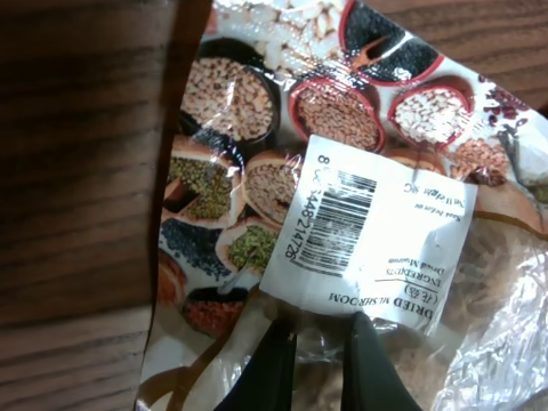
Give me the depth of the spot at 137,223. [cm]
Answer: From the lens, the spot at 137,223 is about 8.6 cm away.
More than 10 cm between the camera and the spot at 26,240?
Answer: No
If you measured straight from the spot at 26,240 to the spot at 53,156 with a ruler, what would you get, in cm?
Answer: distance from the spot at 26,240 to the spot at 53,156 is roughly 1.9 cm
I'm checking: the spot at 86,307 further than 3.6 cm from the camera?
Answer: Yes
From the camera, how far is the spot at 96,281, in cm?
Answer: Along the camera's viewing axis, the spot at 96,281 is 8.7 cm out.
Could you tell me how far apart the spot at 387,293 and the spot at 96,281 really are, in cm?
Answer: The distance from the spot at 387,293 to the spot at 96,281 is 6.9 cm.
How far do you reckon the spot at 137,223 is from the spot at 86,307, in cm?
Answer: The distance separating the spot at 137,223 and the spot at 86,307 is roughly 2.4 cm.
